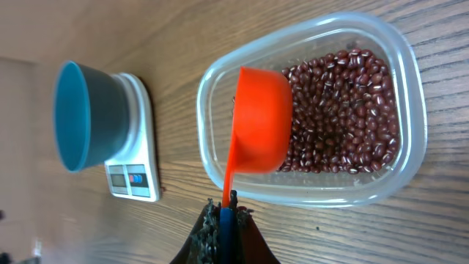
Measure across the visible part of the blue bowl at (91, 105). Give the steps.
Real size ≈ 13.9 cm
Opposite edges: (87, 66), (95, 164)
Apparent size = √((95 - 87)² + (164 - 66)²) = 98 px
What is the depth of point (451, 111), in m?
0.161
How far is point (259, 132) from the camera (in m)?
0.131
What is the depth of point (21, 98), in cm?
93.3
